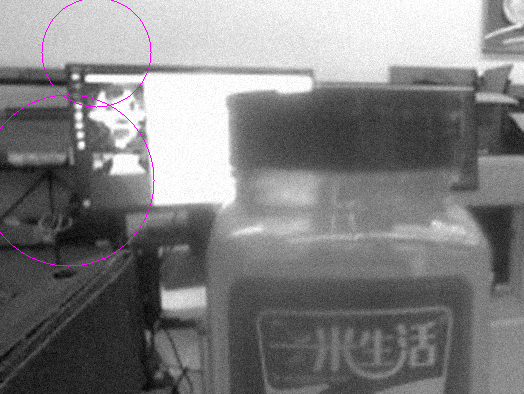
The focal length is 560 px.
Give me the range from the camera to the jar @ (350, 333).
0.12 m
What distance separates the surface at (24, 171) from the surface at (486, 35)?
2.55 m
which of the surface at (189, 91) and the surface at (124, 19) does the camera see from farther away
the surface at (124, 19)
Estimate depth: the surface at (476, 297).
0.12 m
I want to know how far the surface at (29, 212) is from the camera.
3.06 m
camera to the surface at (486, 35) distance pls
2.99 m
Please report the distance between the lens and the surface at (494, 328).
2.64 m
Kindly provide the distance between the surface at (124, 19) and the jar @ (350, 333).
2.95 m
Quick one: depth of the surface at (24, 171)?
3.03 m
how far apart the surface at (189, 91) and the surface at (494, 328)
2.02 m
